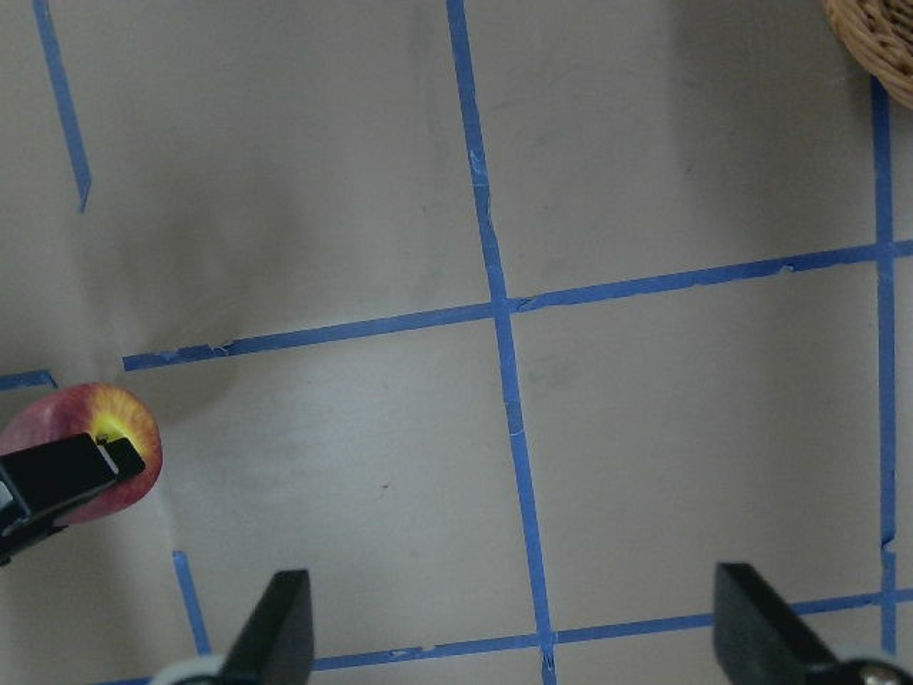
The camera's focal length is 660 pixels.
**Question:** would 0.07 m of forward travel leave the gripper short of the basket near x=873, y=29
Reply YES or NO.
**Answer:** YES

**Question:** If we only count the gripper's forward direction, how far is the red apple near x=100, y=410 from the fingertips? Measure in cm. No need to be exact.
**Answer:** 21 cm

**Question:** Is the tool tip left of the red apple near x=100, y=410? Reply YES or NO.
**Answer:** NO

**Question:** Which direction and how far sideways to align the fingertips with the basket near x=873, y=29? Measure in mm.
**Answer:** 185 mm to the right

